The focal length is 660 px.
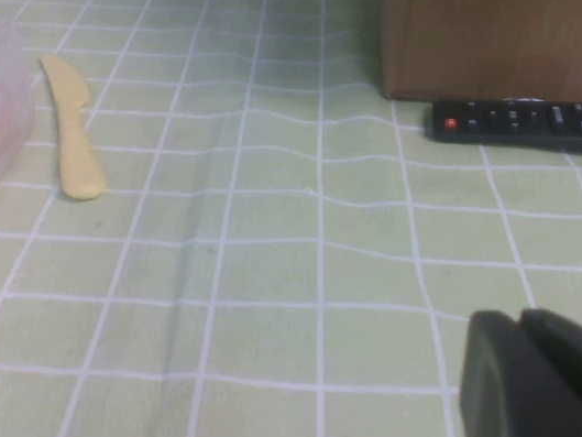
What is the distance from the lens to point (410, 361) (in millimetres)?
273

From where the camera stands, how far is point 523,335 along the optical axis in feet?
0.333

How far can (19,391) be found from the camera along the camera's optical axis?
0.257 metres

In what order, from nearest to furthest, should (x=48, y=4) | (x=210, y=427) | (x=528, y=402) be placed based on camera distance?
(x=528, y=402) < (x=210, y=427) < (x=48, y=4)

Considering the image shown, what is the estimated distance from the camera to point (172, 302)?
11.57 inches

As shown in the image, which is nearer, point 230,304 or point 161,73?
point 230,304

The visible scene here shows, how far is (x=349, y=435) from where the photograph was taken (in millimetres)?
247

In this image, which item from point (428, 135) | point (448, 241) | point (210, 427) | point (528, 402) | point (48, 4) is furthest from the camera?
point (48, 4)

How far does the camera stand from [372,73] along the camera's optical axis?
457 millimetres

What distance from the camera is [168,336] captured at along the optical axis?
280 millimetres

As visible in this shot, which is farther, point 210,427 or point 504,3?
point 504,3

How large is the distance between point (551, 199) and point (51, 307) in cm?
25.6

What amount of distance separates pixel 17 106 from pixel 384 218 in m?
0.205

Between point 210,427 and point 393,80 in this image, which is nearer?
point 210,427

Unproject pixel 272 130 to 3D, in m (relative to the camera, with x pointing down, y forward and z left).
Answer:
(-0.053, 0.401, 0.011)

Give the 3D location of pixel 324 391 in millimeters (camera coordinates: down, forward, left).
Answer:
(68, 261, -13)

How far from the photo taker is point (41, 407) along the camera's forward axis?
25.2 cm

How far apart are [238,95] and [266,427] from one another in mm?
245

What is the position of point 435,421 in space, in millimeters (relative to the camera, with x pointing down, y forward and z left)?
(76, 252, -54)

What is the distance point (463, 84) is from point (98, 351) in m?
0.272

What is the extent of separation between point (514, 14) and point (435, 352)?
0.691 ft

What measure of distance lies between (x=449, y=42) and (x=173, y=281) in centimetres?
21.9

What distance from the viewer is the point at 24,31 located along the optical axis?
1.626 feet
